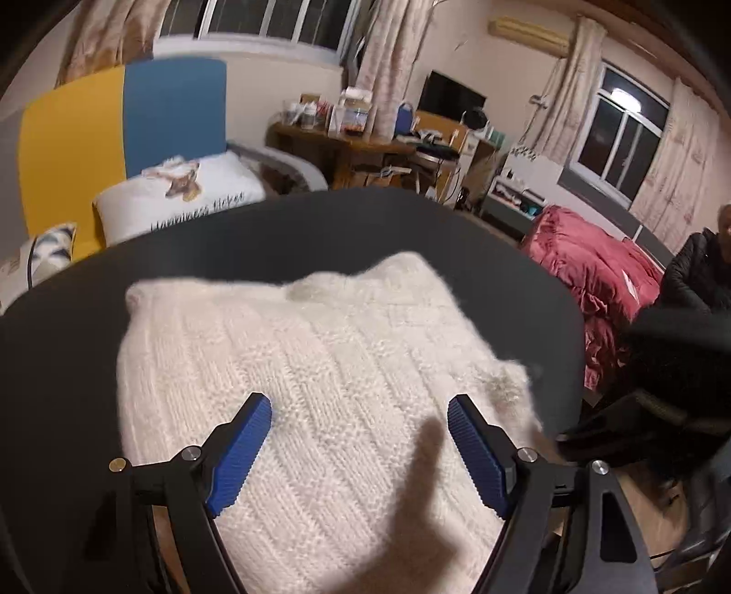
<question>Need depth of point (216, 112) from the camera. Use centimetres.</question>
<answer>~68.2 centimetres</answer>
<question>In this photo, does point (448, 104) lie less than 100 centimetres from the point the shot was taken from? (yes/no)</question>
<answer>no</answer>
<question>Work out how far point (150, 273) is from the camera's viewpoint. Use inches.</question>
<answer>~9.9 inches</answer>
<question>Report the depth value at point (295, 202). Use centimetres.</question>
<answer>~44.8 centimetres</answer>
